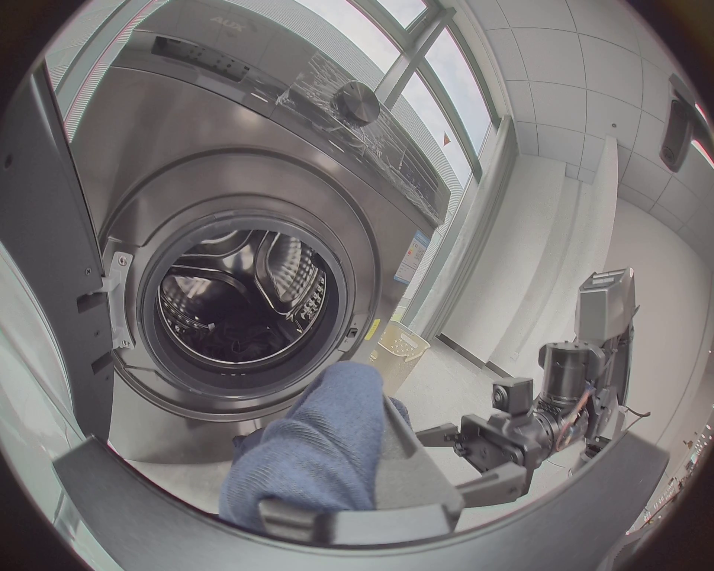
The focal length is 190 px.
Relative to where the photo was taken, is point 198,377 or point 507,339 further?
point 507,339

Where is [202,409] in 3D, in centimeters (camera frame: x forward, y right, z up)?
(24.9, -27.4, -22.4)

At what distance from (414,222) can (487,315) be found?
2.255m

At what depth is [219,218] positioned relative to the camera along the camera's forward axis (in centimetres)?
17.4

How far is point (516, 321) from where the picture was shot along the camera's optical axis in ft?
6.391

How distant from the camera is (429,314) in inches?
73.05

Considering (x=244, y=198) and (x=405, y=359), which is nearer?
(x=244, y=198)

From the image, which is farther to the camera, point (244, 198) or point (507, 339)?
point (507, 339)

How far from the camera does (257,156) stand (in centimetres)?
16.8

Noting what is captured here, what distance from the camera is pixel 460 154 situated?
1530 mm

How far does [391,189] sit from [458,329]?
7.796 ft

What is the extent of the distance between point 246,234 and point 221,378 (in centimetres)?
33.1

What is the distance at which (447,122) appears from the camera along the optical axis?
49.34 inches

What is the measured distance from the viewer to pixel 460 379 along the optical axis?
1.476m

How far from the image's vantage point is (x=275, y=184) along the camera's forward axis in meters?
0.198

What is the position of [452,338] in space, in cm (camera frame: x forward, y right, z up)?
(222.5, 120.6, -67.2)

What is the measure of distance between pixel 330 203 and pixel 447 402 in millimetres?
1358

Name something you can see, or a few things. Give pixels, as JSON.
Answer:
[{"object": "cloth", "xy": [313, 447]}]
